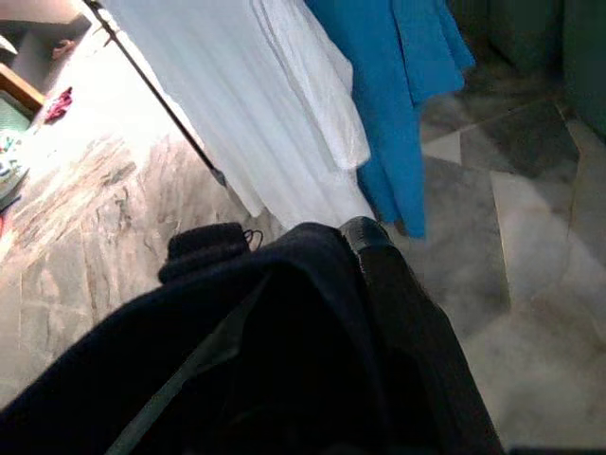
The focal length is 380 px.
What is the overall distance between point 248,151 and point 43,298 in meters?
1.124

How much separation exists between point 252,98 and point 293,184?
0.649 ft

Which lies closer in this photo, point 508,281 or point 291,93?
point 291,93

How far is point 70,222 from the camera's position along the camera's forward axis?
60.08 inches

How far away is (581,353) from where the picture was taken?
2.171 ft

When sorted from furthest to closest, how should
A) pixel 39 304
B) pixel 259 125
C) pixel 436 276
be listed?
pixel 39 304
pixel 436 276
pixel 259 125

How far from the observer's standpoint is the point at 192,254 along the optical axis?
0.076 m

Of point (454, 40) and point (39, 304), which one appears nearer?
point (454, 40)

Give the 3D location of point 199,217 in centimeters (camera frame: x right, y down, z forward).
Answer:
(-32.8, -1.6, 121.6)

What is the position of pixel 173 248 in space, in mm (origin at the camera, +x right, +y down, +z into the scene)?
(-26, 5, 78)

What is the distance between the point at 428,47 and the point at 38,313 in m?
1.465

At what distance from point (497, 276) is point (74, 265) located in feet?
4.440

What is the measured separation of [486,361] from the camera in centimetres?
71.2

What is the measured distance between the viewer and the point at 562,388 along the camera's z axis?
0.650 meters

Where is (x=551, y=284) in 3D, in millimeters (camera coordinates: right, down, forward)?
(475, 119, 728)

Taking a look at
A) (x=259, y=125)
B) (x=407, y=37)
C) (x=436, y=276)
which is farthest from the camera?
(x=436, y=276)

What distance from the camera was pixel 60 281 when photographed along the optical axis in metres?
1.361

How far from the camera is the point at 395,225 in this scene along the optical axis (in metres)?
0.912

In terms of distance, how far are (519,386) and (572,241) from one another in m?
0.302

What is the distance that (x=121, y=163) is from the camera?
158.0cm

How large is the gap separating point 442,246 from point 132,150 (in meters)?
1.315

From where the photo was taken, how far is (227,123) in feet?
2.172
